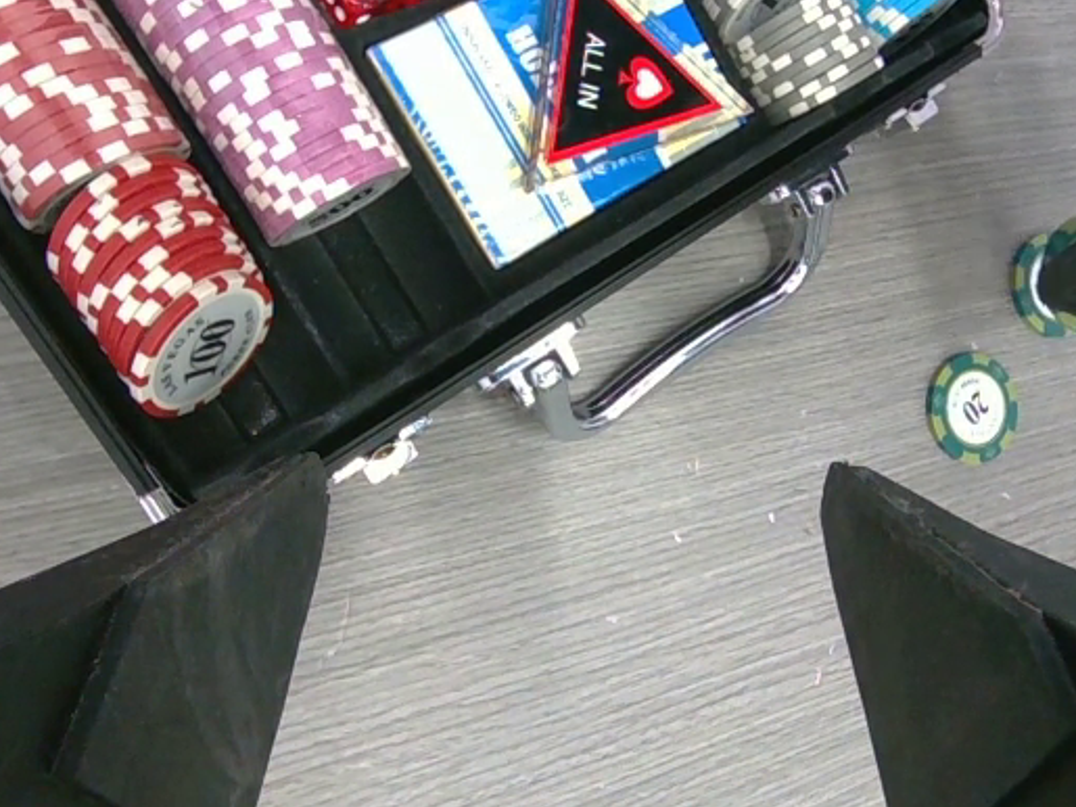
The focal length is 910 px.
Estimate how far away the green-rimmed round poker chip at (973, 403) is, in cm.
32.6
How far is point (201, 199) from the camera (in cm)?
20.5
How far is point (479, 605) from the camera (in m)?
0.260
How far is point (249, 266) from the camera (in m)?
0.212
